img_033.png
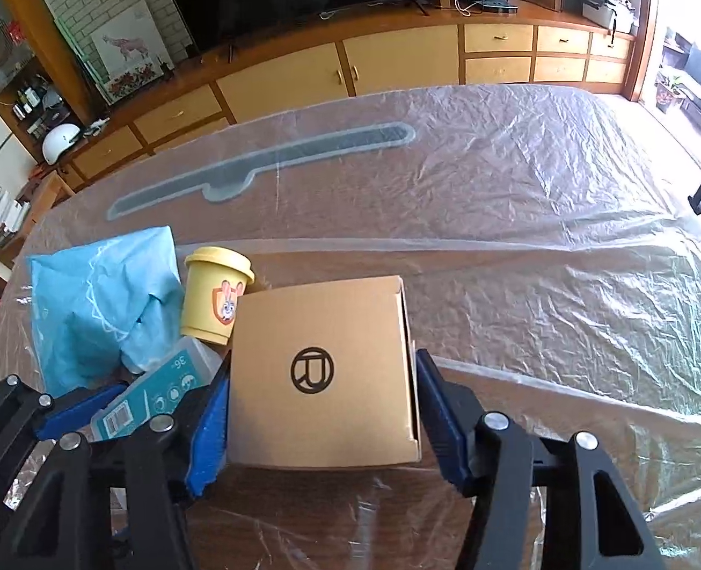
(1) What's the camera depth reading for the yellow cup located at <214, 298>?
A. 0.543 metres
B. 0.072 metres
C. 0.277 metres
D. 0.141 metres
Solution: D
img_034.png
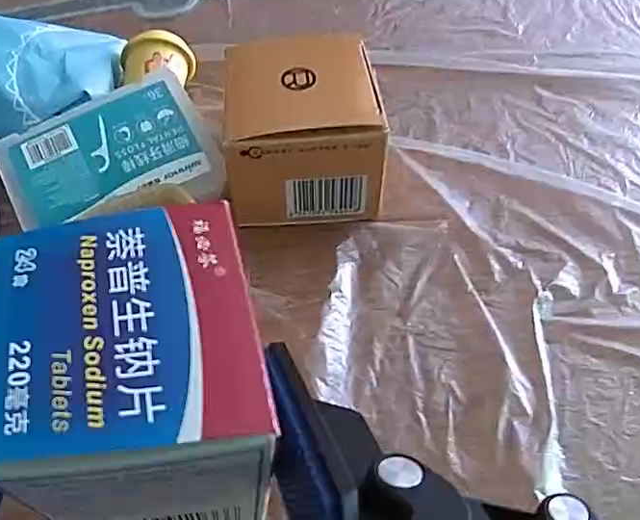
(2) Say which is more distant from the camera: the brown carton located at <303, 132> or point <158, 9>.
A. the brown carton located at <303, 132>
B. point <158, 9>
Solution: B
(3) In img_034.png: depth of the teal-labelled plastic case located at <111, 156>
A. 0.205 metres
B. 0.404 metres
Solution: A
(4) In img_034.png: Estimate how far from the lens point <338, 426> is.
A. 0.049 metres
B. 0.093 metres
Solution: B
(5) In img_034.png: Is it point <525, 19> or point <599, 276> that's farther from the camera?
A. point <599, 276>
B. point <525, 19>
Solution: B
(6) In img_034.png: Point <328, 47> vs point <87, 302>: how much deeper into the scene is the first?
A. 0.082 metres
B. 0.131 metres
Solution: B
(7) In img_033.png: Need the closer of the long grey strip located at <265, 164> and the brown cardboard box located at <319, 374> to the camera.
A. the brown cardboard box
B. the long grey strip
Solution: A
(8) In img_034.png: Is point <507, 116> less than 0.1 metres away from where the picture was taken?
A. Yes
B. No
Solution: B
